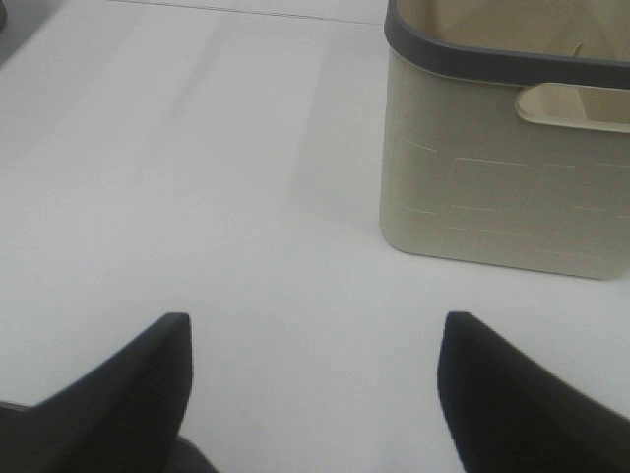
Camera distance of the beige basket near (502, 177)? Roughly 13.2 inches from the viewpoint.
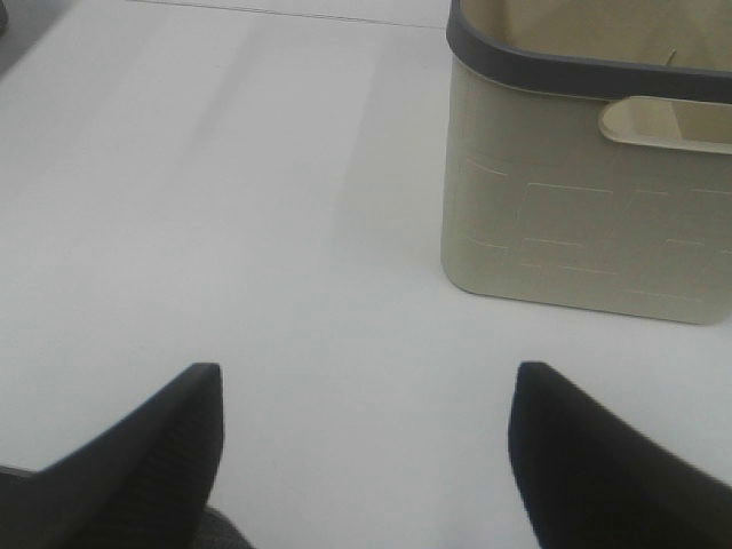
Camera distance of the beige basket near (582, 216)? Roughly 13.4 inches from the viewpoint.
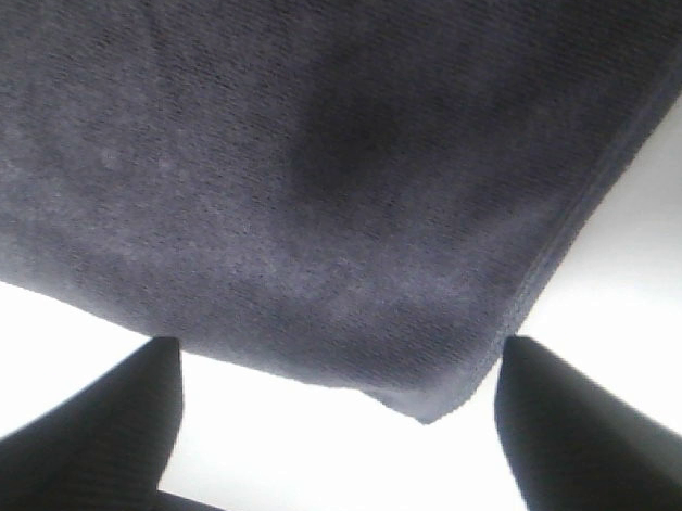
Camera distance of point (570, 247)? Roughly 6.3 inches from the viewpoint.
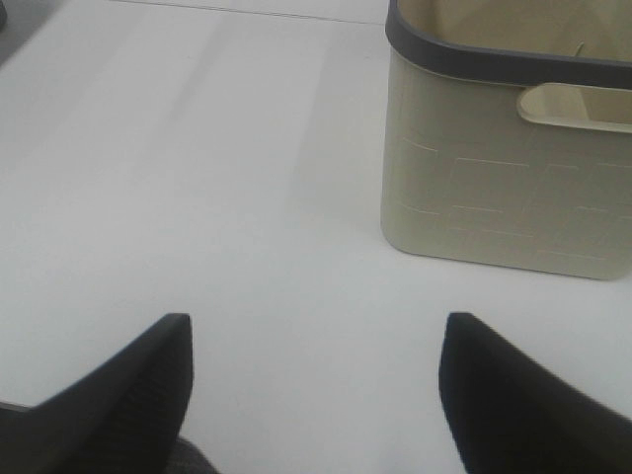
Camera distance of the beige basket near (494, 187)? Roughly 13.5 inches from the viewpoint.
